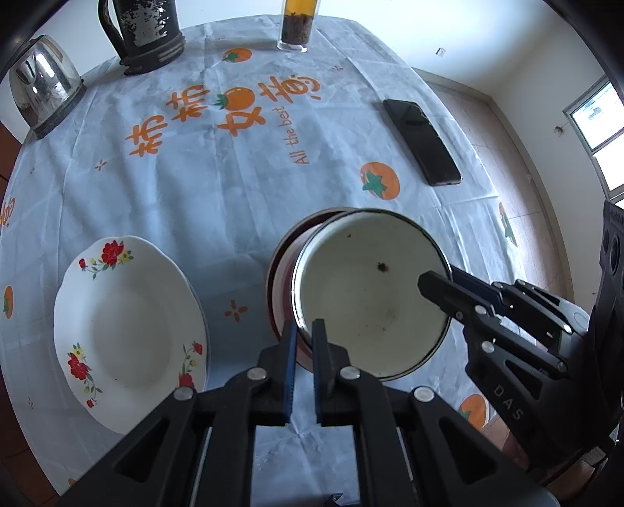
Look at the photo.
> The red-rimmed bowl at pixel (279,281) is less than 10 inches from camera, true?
Yes
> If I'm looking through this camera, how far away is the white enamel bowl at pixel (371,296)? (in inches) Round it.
Around 7 inches
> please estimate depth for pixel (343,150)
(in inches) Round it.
Around 10 inches
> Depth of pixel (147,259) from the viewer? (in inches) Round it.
Around 7 inches
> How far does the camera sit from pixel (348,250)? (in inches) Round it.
Around 7 inches
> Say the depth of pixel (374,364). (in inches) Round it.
Around 6 inches
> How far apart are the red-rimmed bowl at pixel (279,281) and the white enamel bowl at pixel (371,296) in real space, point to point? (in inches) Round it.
Around 3 inches
